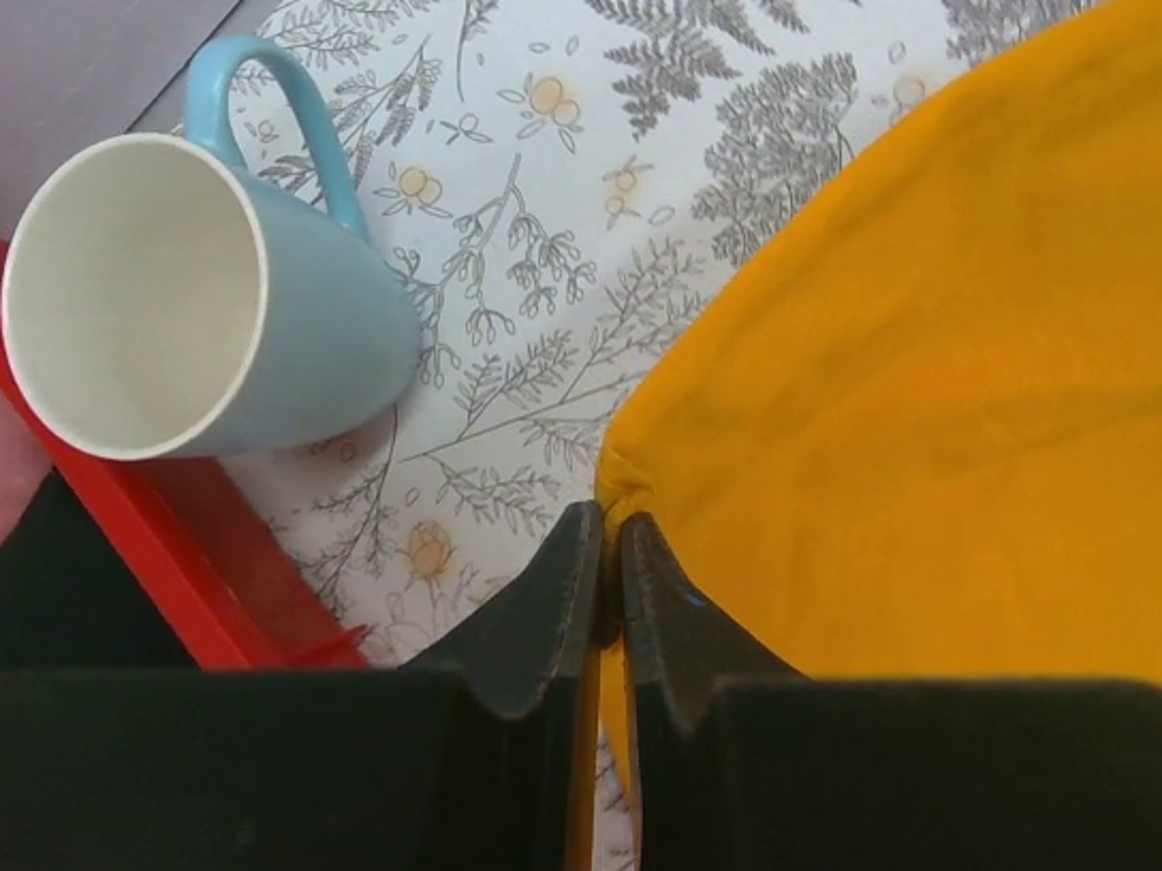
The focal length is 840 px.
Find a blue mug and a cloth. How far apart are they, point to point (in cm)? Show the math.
Blue mug: pixel (193, 312), depth ≈ 25.9 cm
Cloth: pixel (990, 428), depth ≈ 24.9 cm
Difference in the image plane ≈ 24.6 cm
Depth difference = 25.9 - 24.9 = 1.0 cm
Straight-line distance = √(difference in the image plane² + depth difference²) = √(24.6² + 1.0²) = 24.6 cm
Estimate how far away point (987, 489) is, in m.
0.25
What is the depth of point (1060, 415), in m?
0.25
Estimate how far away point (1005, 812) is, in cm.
3.0
